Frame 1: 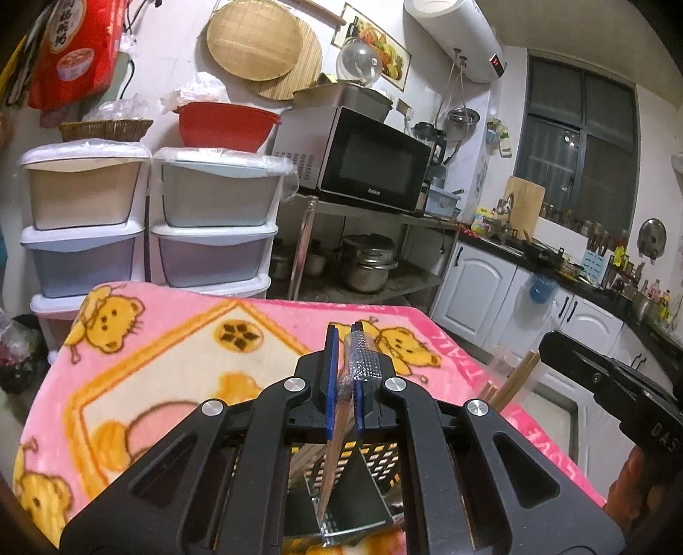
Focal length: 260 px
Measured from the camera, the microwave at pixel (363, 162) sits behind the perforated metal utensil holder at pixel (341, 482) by 56.4 centimeters.
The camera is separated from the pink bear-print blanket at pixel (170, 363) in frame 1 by 31.6 centimeters.
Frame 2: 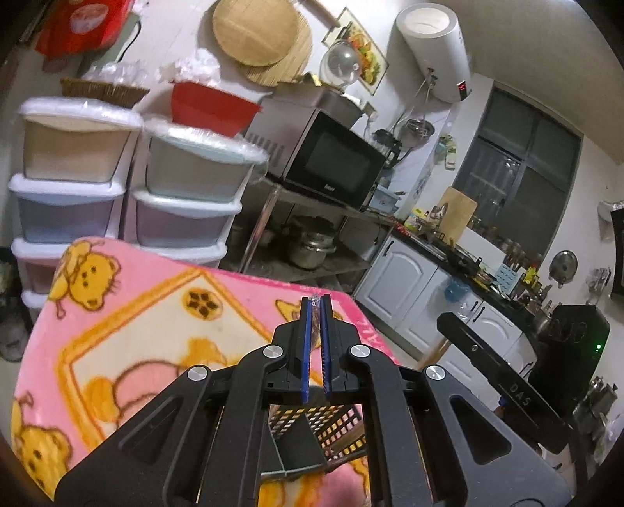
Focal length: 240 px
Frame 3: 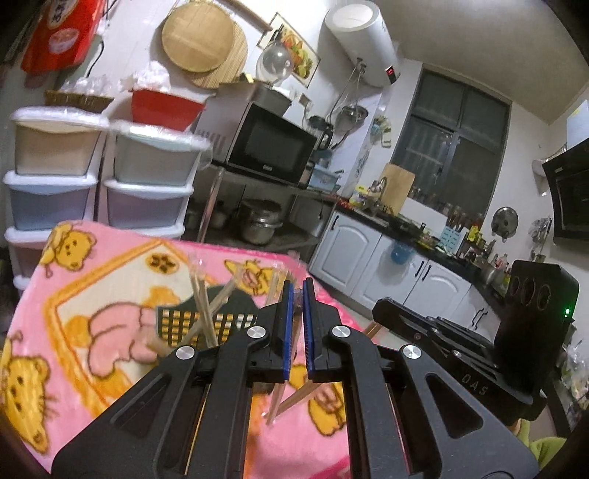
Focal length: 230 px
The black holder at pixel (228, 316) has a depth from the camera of 29.0 centimeters.
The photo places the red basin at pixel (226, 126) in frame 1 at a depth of 50.8 centimeters.
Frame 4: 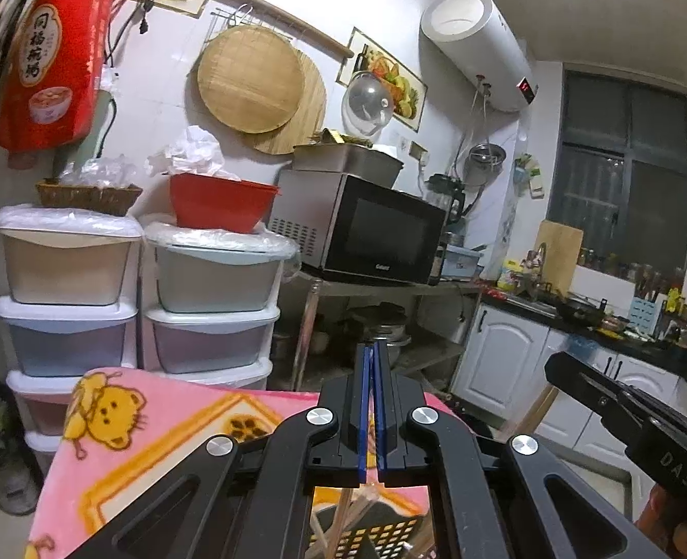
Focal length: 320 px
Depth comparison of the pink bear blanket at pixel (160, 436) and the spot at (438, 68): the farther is the spot at (438, 68).
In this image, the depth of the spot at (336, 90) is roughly 109.6 centimeters.
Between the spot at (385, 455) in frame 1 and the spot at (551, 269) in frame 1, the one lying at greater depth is the spot at (551, 269) in frame 1.
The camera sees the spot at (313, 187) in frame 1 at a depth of 72.8 centimeters.
